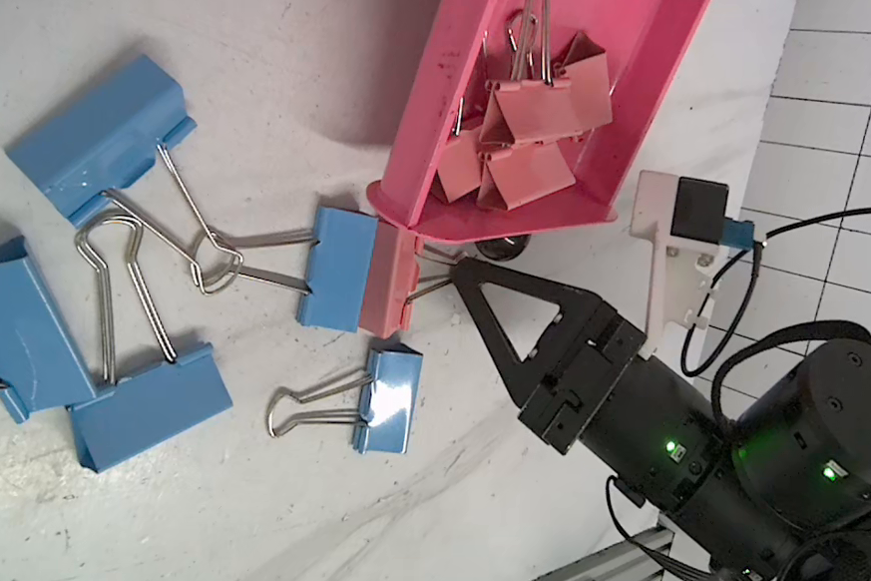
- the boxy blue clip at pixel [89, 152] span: 5 cm
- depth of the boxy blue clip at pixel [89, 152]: 21 cm
